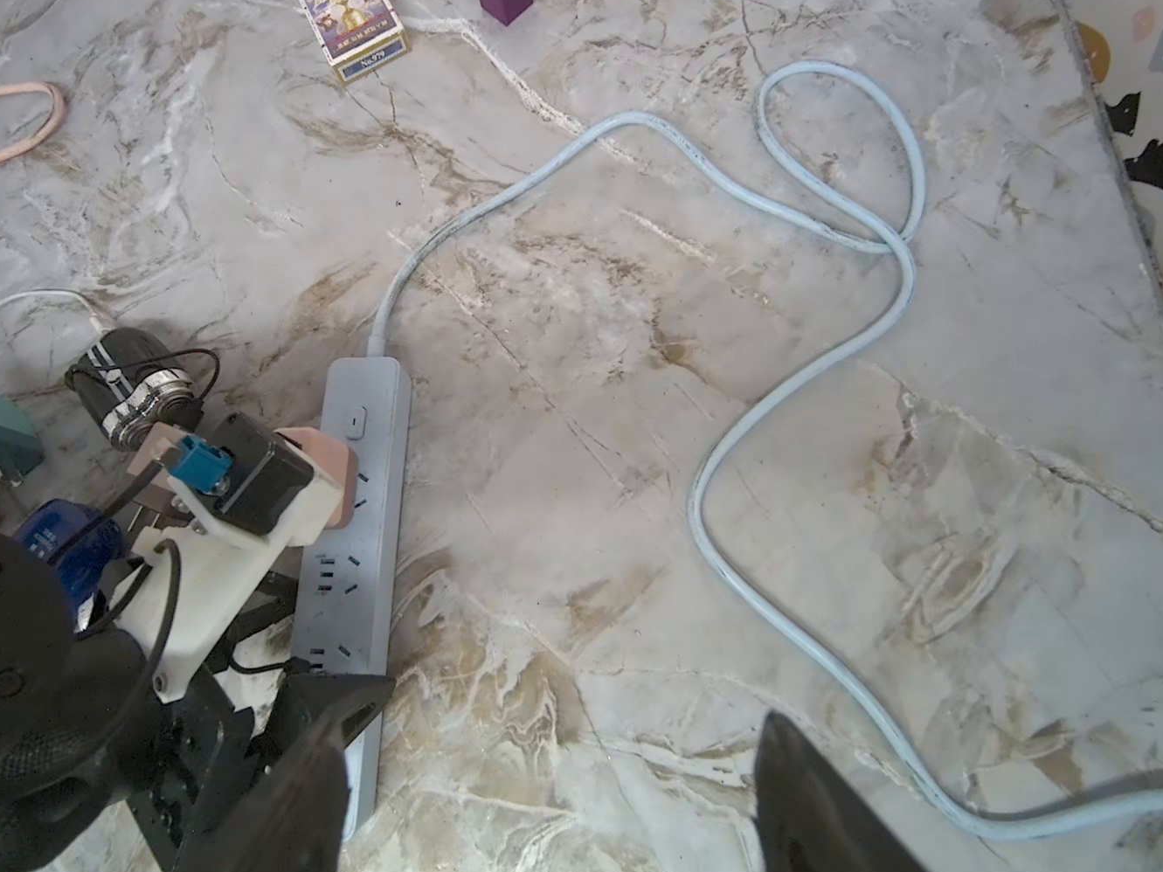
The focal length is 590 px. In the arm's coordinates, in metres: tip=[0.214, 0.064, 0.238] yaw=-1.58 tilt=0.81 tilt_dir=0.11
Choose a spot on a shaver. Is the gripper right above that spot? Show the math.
Shaver: at (127, 388)
Spot straight below the gripper: (610, 671)
Gap right in the image: about -0.282 m
Gap up in the image: about 0.144 m
Image right, in the arm's axes = (cos(yaw), sin(yaw)) = (cos(-1.58), sin(-1.58)) = (-0.009, -1.000)
Image up, in the arm's axes = (-sin(yaw), cos(yaw)) = (1.000, -0.009)
Move = gap right * image right + gap up * image up = -0.282 * (-0.009, -1.000) + 0.144 * (1.000, -0.009) = (0.147, 0.281) m
New position = tip + move = (0.214, 0.064) + (0.147, 0.281) = (0.361, 0.345) m
Distance to move = sqrt(0.147^2 + 0.281^2) = 0.317 m
Lined up (within 0.02 m)? 0.317 >= 0.02, so no
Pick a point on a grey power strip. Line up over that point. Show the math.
Grey power strip: at (361, 529)
Spot straight below the gripper: (610, 671)
Gap right in the image: about -0.130 m
Gap up in the image: about 0.066 m
Image right, in the arm's axes = (cos(yaw), sin(yaw)) = (cos(-1.58), sin(-1.58)) = (-0.009, -1.000)
Image up, in the arm's axes = (-sin(yaw), cos(yaw)) = (1.000, -0.009)
Move = gap right * image right + gap up * image up = -0.130 * (-0.009, -1.000) + 0.066 * (1.000, -0.009) = (0.067, 0.129) m
New position = tip + move = (0.214, 0.064) + (0.067, 0.129) = (0.281, 0.193) m
Distance to move = sqrt(0.067^2 + 0.129^2) = 0.145 m
Lined up already (within 0.02 m)? 0.145 >= 0.02, so no
